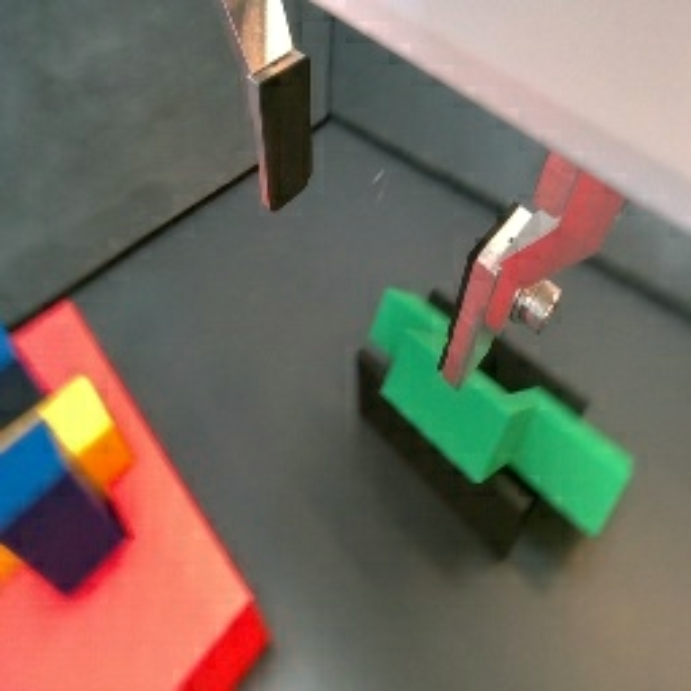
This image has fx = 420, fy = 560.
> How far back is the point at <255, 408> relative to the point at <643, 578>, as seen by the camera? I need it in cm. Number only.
8.0
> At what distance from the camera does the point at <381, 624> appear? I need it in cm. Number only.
23.6
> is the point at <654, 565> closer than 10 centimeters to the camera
no
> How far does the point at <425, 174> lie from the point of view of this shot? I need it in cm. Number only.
47.3
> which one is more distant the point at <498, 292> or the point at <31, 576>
point at <31, 576>
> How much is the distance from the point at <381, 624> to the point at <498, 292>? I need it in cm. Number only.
18.4
